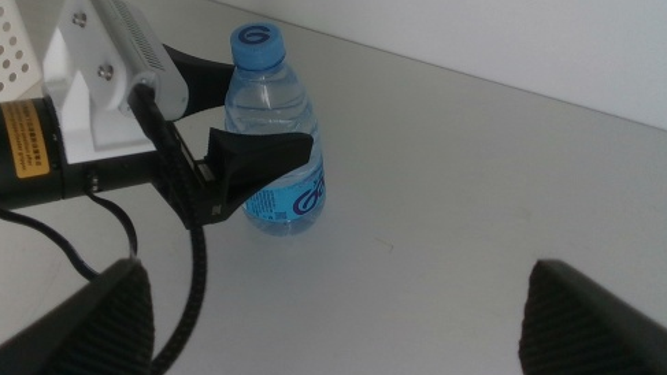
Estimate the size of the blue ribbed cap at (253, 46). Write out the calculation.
Actual size ≈ 3.1 cm
Edge pixels: (231, 50), (283, 42)
Size in the image = √((283 - 231)² + (50 - 42)²) = 53 px
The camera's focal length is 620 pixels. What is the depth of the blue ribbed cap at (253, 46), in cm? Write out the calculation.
Depth = focal length × actual size / size in the image = 620 × 3.1 / 53 = 36.3 cm
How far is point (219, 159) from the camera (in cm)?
31.8
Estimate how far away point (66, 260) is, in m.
0.463
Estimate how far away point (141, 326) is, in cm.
11.0
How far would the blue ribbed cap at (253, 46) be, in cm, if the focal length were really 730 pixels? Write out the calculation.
Depth = focal length × actual size / size in the image = 730 × 3.1 / 53 = 42.7 cm
